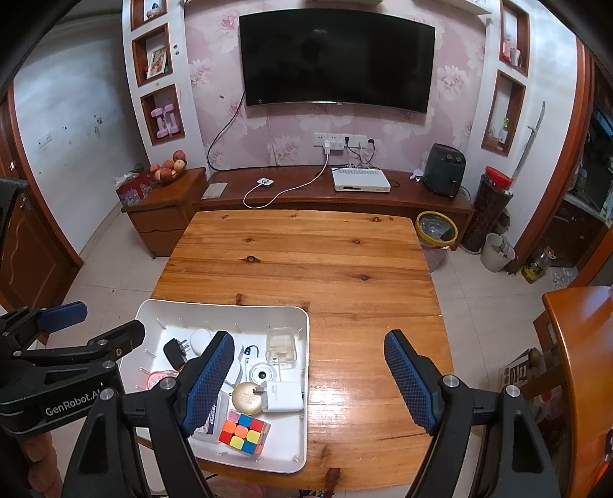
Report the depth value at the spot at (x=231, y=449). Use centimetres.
27.7 centimetres
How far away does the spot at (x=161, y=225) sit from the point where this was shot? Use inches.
48.0 inches
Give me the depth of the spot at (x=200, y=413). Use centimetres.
7.3 centimetres
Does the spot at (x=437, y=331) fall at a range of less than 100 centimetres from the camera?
yes
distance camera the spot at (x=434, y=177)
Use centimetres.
121.2 centimetres
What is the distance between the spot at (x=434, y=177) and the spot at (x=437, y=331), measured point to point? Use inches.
46.1 inches
